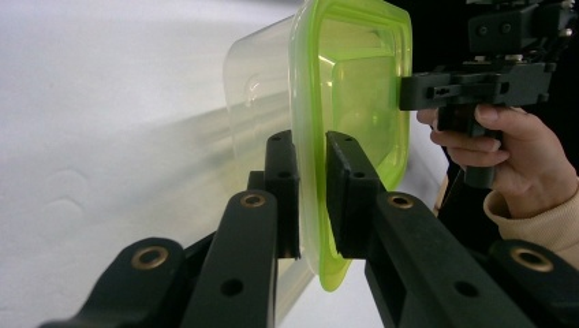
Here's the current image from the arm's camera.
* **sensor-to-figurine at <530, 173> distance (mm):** Can't see any figurine
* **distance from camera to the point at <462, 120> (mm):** 264
